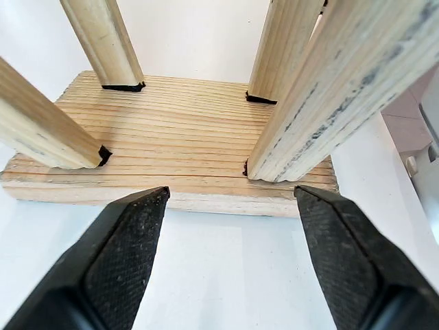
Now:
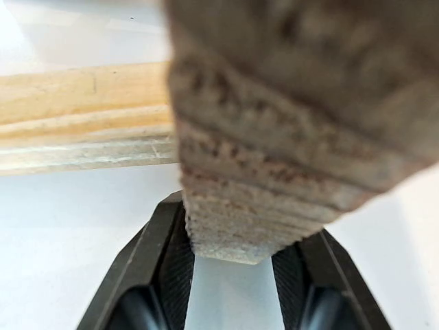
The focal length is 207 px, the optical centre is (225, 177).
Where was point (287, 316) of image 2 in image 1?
on the gripper
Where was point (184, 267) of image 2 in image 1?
on the gripper
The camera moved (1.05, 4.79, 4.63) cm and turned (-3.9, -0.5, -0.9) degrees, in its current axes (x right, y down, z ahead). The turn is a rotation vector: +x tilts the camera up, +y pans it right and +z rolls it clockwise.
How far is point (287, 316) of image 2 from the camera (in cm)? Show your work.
Same point in image 1: it moves with the camera, so can't triangulate
Estimated depth ~ 6.6 cm
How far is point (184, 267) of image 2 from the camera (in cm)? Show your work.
Same point in image 1: it moves with the camera, so can't triangulate
Estimated depth ~ 6.8 cm
